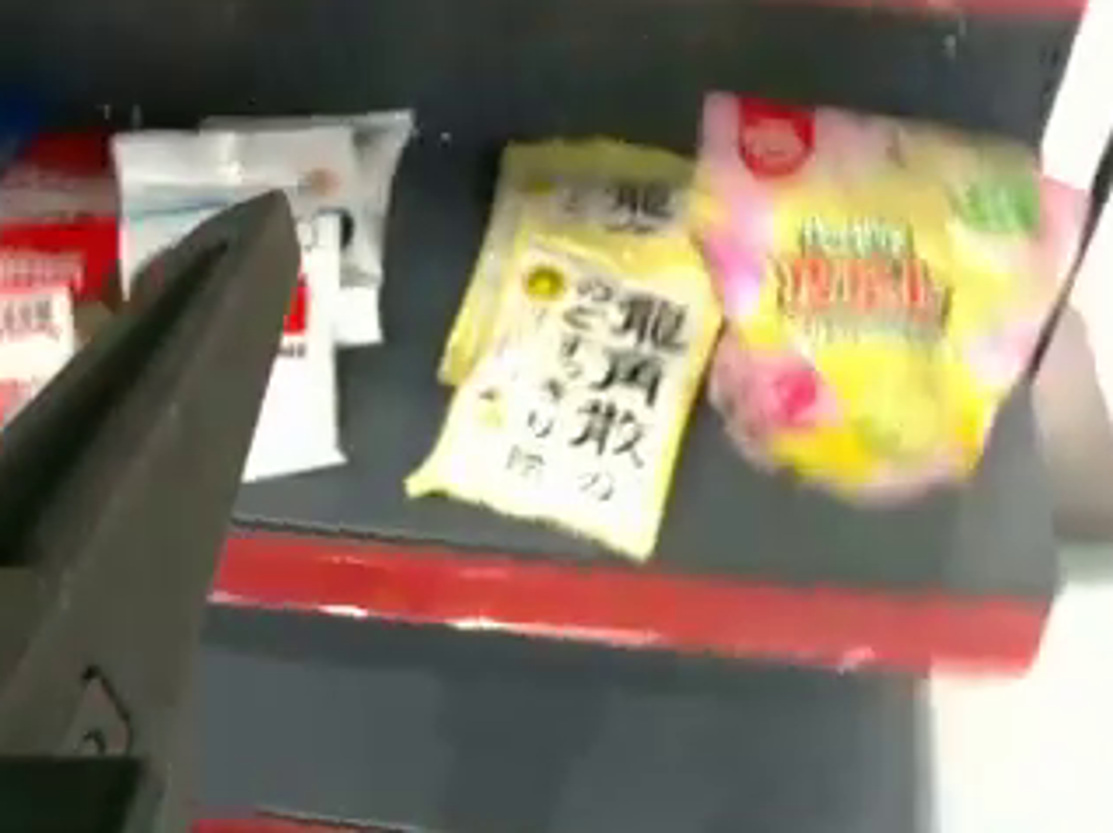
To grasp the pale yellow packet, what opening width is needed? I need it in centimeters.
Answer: Width-wise, the pale yellow packet comes in at 11.6 cm.
